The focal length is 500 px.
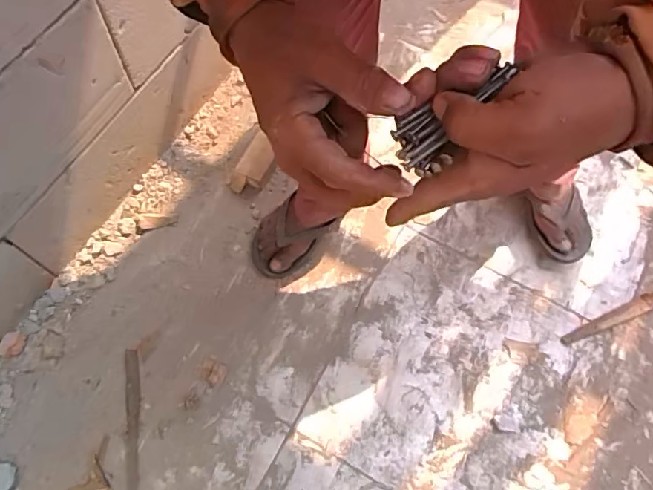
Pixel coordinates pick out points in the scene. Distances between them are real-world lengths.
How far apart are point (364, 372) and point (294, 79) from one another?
0.654 metres

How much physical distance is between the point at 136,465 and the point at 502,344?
0.626m

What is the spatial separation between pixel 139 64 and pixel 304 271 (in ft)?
1.436

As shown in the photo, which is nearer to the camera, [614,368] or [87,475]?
[87,475]

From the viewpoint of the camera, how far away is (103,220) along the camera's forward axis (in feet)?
2.978

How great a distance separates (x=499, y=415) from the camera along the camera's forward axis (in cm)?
83.7

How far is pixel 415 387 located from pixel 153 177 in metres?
0.613

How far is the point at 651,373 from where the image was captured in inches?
34.56

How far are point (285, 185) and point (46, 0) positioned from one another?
510mm

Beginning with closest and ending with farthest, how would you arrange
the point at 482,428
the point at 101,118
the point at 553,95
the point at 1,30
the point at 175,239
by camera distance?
the point at 553,95 → the point at 1,30 → the point at 101,118 → the point at 482,428 → the point at 175,239

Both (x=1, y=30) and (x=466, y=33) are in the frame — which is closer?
(x=1, y=30)

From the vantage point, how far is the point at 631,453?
0.834 m

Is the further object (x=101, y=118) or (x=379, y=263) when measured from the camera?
(x=379, y=263)

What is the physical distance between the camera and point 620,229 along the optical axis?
0.979 meters

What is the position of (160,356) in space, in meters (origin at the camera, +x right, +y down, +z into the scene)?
(-0.276, 0.185, 0.832)

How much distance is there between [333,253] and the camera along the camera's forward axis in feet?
3.027

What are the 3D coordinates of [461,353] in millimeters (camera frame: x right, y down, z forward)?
(225, 180, 872)

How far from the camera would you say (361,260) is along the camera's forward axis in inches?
36.38

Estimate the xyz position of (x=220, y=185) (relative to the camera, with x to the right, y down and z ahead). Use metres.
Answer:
(-0.205, -0.116, 0.958)

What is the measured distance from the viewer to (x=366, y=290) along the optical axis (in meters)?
0.901

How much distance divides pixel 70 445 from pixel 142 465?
11.7cm

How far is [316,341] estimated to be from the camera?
0.861 metres

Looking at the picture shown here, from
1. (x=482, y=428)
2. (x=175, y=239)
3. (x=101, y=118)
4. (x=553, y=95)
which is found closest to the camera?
(x=553, y=95)
